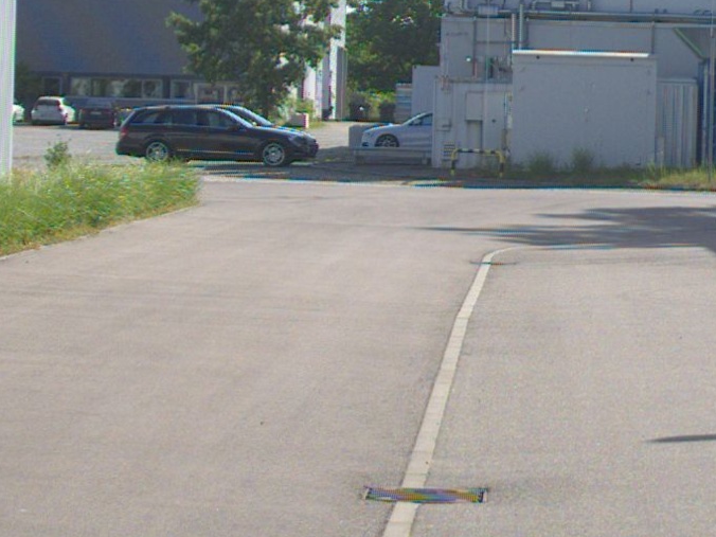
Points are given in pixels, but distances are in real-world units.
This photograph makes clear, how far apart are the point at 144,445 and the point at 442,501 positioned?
2017 mm

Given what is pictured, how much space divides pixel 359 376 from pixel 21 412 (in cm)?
353

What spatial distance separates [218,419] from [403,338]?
6.37 m

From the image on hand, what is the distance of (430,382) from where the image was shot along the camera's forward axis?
20466 mm

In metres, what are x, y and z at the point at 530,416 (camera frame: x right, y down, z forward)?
(0.88, 0.75, 18.49)

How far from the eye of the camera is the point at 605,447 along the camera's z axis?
16922mm

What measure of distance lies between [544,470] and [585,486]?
746 mm

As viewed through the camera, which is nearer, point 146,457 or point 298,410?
point 146,457

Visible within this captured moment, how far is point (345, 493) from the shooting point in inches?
589

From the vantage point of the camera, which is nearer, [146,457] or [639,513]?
[639,513]

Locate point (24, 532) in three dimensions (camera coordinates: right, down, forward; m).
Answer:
(-1.17, 0.92, 12.97)

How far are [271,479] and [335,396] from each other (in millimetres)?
4256

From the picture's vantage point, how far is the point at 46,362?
67.7 feet

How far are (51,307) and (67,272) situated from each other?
163 inches

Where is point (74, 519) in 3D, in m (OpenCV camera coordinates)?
(-1.04, 0.91, 13.46)

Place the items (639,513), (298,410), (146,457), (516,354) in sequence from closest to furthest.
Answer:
(639,513), (146,457), (298,410), (516,354)

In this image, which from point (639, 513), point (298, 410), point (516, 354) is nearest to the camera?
point (639, 513)

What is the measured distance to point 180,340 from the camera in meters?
22.8

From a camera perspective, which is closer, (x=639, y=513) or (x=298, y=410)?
(x=639, y=513)

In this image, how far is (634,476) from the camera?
611 inches

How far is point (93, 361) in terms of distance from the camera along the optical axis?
20715 millimetres

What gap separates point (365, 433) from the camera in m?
17.4

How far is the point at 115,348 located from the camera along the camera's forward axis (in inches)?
851
